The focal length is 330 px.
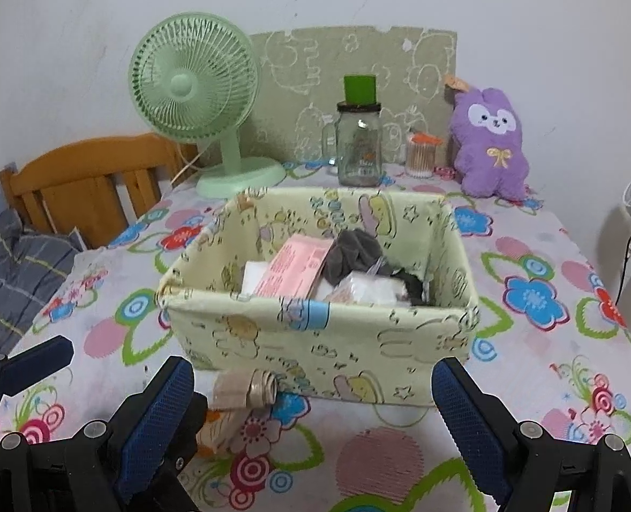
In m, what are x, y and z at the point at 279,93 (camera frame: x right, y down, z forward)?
(-0.073, -0.335, 0.618)

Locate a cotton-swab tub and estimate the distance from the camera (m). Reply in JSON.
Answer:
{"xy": [422, 154], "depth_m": 0.553}

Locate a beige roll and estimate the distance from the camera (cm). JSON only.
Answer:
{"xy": [245, 389], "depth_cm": 19.3}

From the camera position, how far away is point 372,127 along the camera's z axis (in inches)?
19.33

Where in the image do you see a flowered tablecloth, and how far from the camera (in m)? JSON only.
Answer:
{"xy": [368, 467], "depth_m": 0.182}

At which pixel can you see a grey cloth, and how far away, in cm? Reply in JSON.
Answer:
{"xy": [358, 250], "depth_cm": 27.5}

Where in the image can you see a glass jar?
(360, 146)

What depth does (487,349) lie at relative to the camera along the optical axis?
252 millimetres

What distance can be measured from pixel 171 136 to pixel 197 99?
9.6 centimetres

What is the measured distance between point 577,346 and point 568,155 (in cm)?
53.2

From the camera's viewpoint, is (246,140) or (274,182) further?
(246,140)

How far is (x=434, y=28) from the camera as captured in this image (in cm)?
48.5

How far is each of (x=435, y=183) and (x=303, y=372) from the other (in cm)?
46.3

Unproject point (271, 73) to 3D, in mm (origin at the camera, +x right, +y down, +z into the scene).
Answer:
(-87, -375, 596)

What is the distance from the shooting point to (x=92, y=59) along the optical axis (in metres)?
0.598

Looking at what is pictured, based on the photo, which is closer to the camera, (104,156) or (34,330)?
(34,330)

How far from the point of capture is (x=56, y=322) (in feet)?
1.032

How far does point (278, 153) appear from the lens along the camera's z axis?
2.275 feet

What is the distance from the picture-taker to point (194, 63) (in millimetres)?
390

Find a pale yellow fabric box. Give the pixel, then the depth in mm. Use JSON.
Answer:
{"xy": [325, 333], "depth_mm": 183}

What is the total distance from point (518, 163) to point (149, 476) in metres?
0.601

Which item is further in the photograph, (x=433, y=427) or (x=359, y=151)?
(x=359, y=151)

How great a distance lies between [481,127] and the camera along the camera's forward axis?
480mm
